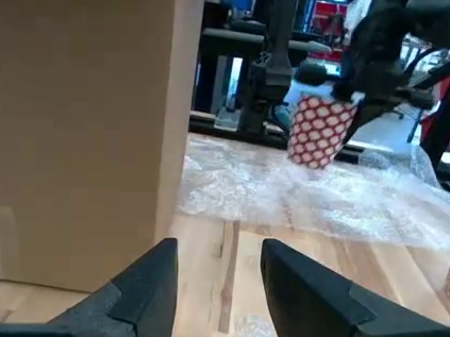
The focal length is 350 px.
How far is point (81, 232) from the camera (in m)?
0.275
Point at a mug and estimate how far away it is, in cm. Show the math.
Pixel: (322, 117)
Edges: (308, 166), (329, 99)
Size in the image = √((329 - 308)² + (166 - 99)²) = 70 px
Real size ≈ 10.8 cm
Depth = focal length × real size / size in the image = 350 × 10.8 / 70 = 54.0 cm
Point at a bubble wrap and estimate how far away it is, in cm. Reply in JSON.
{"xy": [379, 201], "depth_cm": 57.5}
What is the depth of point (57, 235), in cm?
27.8
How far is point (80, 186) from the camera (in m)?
0.255
